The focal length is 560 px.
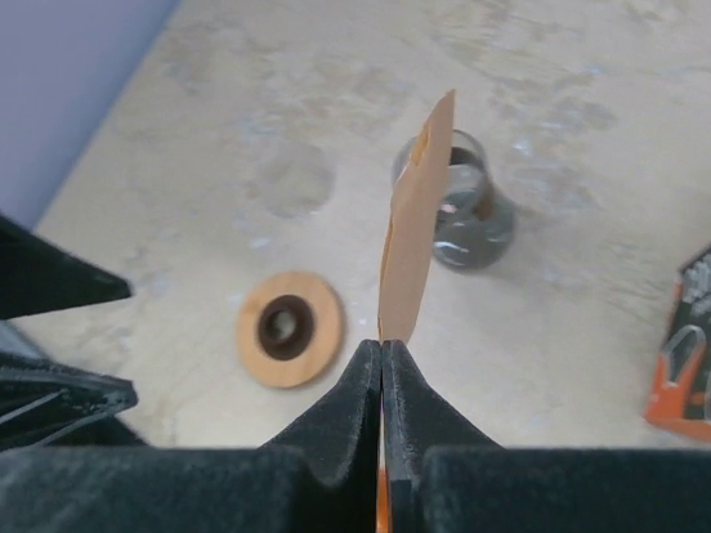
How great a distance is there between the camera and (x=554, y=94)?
1.813 feet

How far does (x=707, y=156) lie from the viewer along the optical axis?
48.2cm

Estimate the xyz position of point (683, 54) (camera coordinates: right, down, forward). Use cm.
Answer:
(31.1, -20.1, 51.7)

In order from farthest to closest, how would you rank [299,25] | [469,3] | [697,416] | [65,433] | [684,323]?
[299,25] → [469,3] → [684,323] → [697,416] → [65,433]

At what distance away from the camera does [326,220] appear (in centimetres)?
60.6

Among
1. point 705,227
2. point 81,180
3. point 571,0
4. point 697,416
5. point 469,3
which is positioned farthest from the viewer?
point 81,180

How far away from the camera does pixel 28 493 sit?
0.03 metres

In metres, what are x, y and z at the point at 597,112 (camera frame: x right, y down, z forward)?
(0.233, -0.148, 0.531)

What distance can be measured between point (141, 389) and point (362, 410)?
60.2cm

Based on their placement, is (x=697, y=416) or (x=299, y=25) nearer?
(x=697, y=416)

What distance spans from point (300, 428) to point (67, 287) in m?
0.29

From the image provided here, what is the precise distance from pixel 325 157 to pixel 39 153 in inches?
15.92

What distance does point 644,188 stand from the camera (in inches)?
19.45

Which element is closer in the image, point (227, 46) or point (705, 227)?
point (705, 227)

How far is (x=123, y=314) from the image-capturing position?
26.48 inches

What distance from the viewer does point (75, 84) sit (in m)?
0.76

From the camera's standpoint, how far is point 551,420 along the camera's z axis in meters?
0.47

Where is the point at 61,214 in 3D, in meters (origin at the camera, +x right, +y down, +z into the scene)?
(-0.387, -0.068, 0.760)

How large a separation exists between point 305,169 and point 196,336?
0.727 feet

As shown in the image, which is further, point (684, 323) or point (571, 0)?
point (571, 0)

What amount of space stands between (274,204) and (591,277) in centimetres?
34.5

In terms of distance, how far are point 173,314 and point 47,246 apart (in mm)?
332

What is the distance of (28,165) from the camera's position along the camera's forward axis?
2.488 feet
